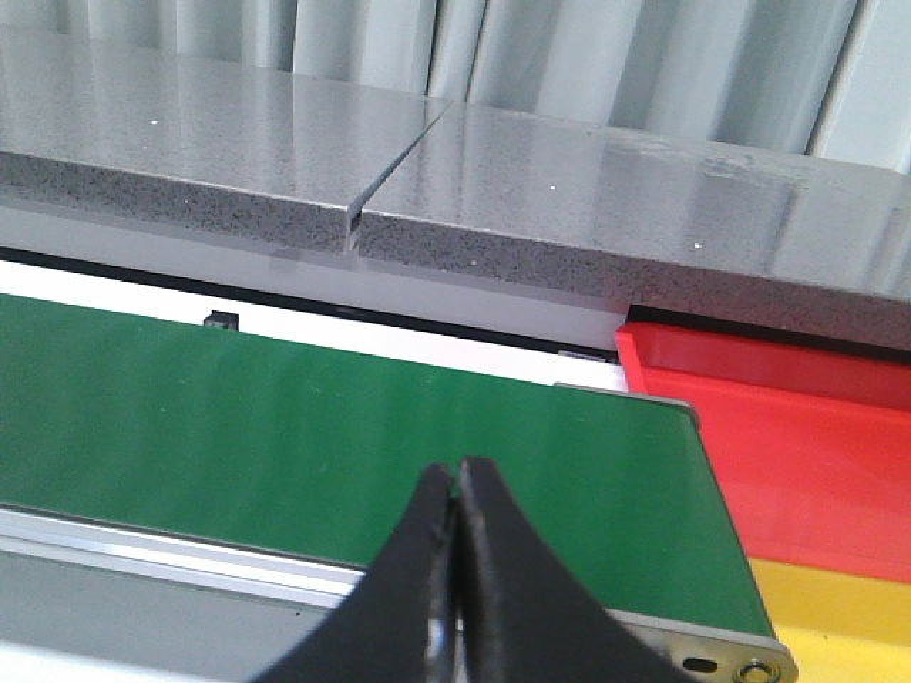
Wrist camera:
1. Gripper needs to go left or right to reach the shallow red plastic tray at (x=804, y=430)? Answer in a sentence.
Horizontally, the shallow red plastic tray at (x=804, y=430) is offset from the gripper to the right.
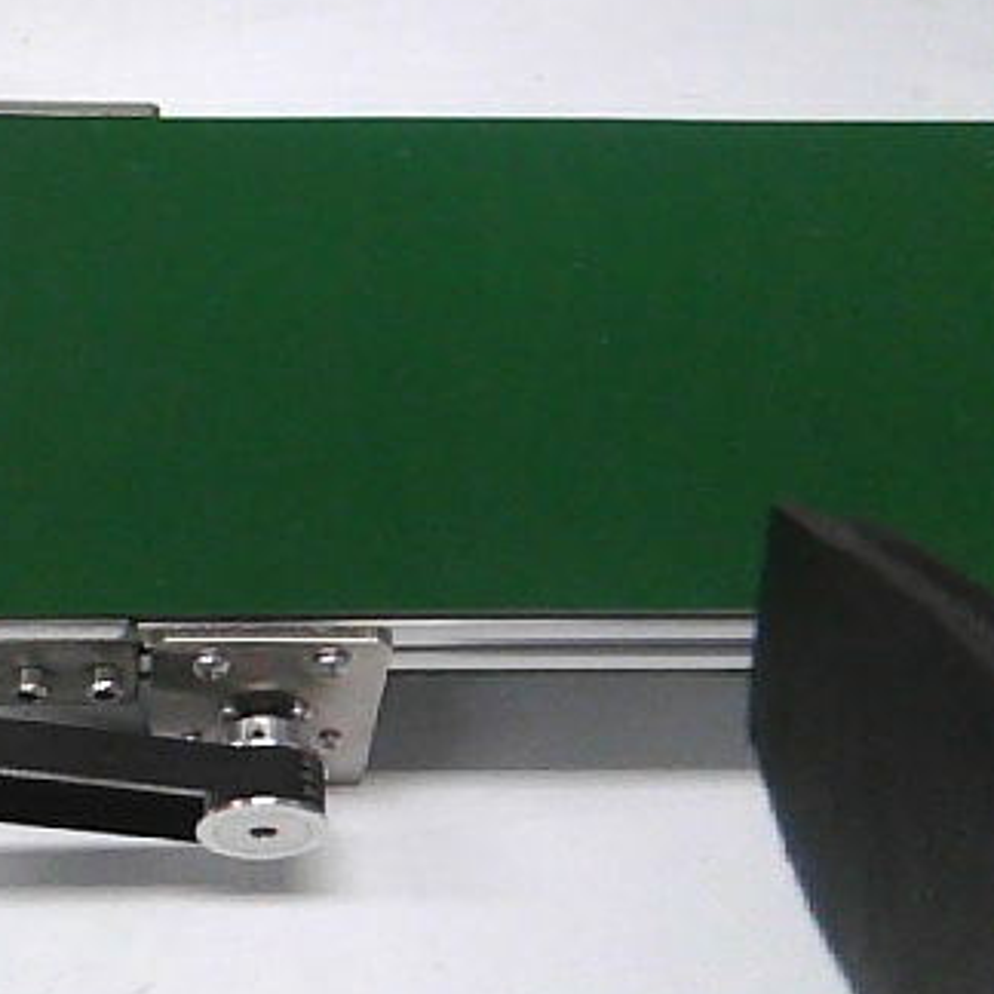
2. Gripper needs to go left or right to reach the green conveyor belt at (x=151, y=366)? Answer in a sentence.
Horizontally, the green conveyor belt at (x=151, y=366) is offset from the gripper to the left.
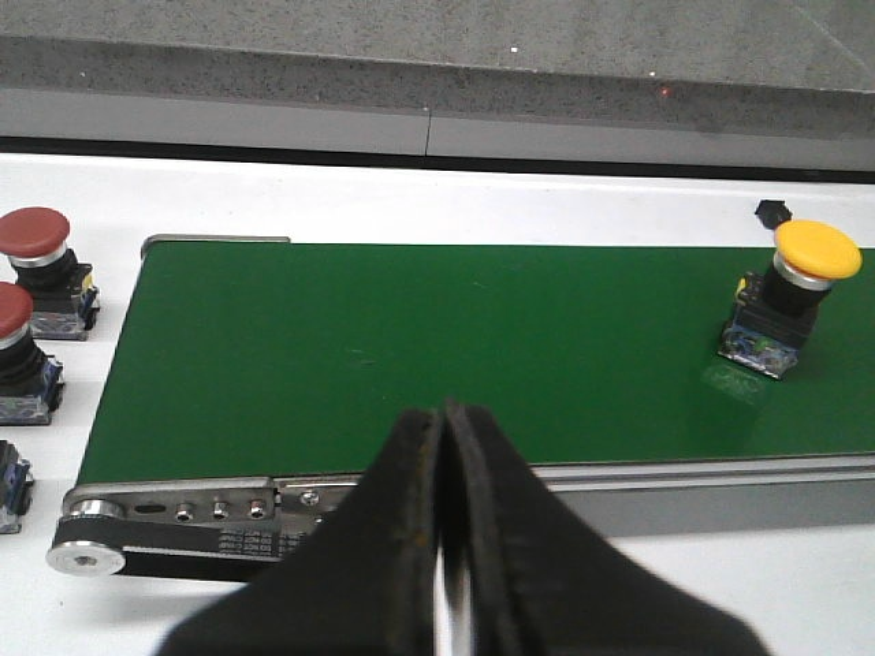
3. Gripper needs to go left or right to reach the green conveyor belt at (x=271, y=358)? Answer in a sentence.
Horizontally, the green conveyor belt at (x=271, y=358) is offset from the gripper to the left.
